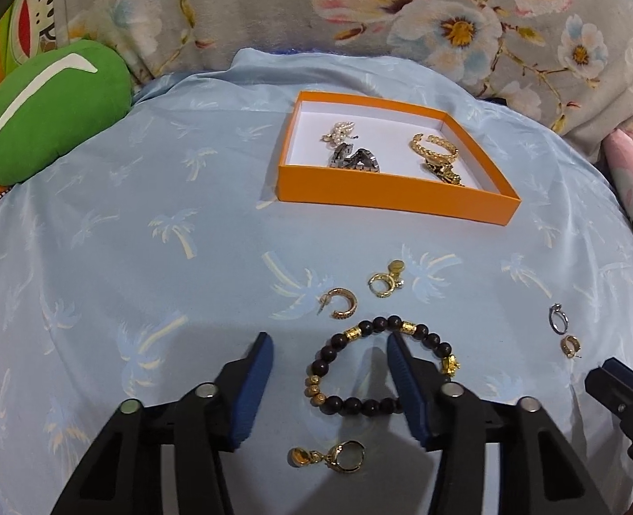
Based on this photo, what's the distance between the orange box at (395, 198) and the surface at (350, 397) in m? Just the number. 0.143
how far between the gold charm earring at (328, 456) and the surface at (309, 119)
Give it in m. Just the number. 0.337
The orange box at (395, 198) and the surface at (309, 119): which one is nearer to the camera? orange box at (395, 198)
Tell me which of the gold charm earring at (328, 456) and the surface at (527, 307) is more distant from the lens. surface at (527, 307)
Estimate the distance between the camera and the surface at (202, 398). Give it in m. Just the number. 0.069
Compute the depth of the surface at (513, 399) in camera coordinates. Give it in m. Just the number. 0.108
